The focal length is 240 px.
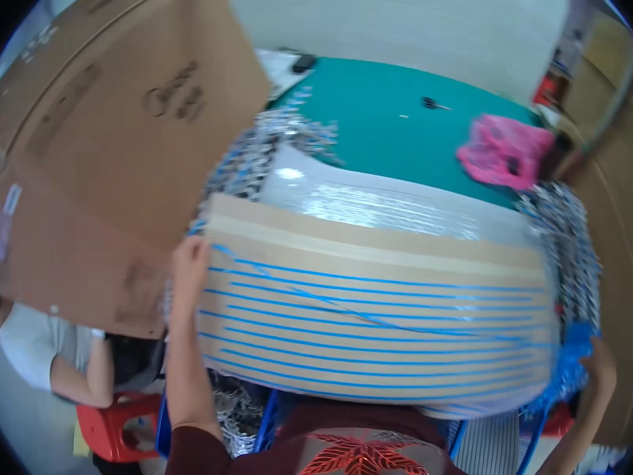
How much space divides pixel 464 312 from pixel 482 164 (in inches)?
16.58

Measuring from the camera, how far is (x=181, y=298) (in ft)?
1.056

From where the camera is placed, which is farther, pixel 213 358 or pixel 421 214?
pixel 421 214

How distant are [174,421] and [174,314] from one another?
186mm

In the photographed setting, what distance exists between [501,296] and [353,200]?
0.398m

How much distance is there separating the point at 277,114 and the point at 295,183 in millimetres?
207

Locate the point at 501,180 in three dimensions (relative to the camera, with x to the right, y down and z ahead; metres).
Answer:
(0.525, -0.166, 0.534)

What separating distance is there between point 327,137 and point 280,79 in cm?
40.9

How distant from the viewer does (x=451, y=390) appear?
1.120ft

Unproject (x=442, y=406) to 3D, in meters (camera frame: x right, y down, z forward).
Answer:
(0.254, 0.341, 0.354)

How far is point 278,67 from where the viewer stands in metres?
0.849

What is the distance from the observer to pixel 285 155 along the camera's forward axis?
0.567m

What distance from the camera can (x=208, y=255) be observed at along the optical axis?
42.2cm

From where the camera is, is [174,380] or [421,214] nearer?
[174,380]

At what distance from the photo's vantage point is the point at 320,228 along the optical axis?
1.722 feet

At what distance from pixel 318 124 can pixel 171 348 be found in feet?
2.175

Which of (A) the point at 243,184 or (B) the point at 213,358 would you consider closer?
(B) the point at 213,358

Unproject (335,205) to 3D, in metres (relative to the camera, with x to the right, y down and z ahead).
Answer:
(0.043, -0.072, 0.547)

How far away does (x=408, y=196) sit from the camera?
0.555 m

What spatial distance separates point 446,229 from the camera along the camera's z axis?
508 millimetres

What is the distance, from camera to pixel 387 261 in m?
0.498
